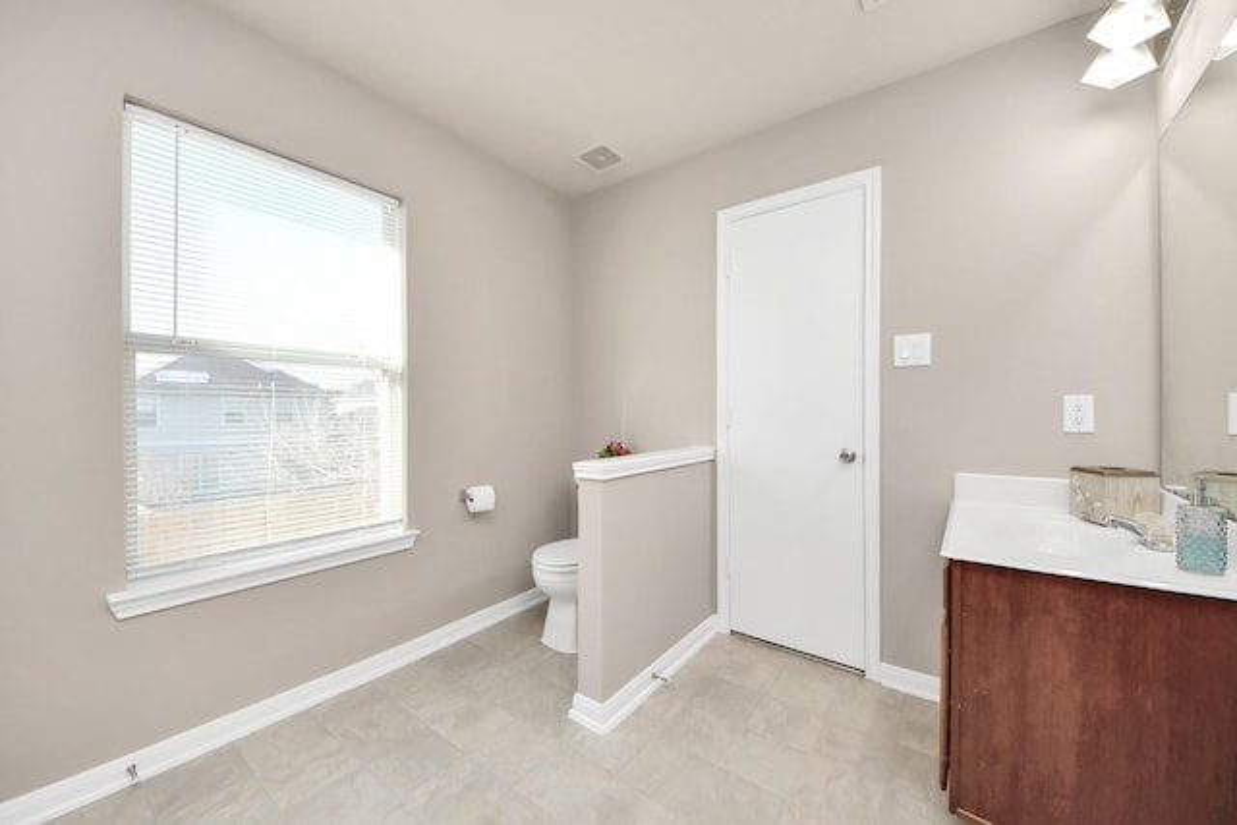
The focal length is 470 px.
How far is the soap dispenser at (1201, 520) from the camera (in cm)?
100.8
